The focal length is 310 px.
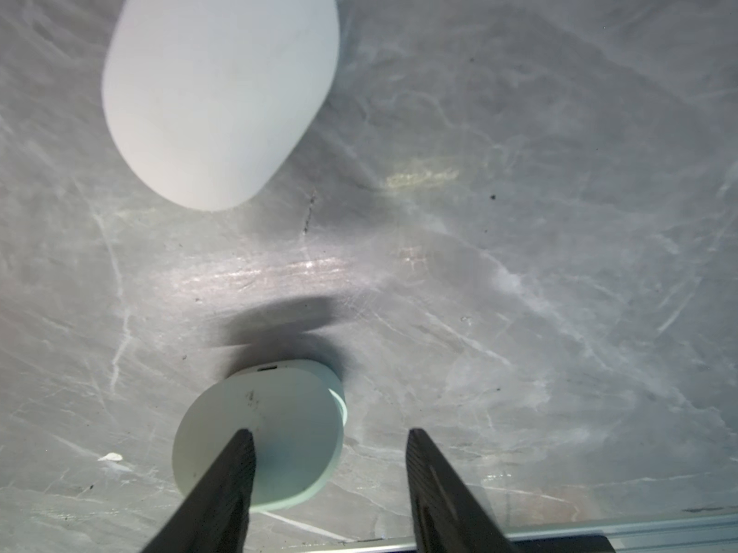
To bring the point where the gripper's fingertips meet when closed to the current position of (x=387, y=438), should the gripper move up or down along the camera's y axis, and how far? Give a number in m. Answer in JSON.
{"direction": "down", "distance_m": 0.035}

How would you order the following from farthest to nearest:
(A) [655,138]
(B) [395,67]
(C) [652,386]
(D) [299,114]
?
(C) [652,386]
(A) [655,138]
(B) [395,67]
(D) [299,114]

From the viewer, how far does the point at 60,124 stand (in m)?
0.079

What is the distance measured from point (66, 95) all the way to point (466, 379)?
0.181 m

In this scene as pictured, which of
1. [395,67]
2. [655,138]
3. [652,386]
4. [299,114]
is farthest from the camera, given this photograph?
[652,386]

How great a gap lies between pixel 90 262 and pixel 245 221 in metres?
0.060

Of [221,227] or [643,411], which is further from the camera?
[643,411]

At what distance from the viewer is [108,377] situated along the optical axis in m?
0.128

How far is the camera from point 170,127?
64mm

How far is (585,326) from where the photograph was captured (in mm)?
149

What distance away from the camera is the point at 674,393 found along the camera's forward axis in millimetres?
182

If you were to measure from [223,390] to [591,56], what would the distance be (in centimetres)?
15.4

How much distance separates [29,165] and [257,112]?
83mm

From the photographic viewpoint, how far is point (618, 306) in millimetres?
146

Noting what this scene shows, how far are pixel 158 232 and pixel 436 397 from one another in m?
0.142

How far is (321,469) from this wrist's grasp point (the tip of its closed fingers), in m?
0.012

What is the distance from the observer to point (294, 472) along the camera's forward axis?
98 mm

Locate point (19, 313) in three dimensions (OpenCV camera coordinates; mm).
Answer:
(-138, 14, 106)

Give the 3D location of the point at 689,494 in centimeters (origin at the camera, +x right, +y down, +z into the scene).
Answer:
(21.3, 13.7, 24.3)

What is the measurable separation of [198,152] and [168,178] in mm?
11

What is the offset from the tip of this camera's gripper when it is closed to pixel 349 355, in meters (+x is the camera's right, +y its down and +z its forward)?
(0.004, -0.015, 0.045)

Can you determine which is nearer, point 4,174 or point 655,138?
point 4,174

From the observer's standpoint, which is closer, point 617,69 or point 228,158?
point 228,158

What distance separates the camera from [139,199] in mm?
93

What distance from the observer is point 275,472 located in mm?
97

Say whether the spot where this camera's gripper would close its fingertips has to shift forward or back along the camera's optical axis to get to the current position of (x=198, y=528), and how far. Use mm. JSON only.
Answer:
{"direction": "back", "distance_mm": 37}

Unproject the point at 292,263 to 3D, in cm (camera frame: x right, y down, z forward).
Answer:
(-2.9, -0.5, 11.3)
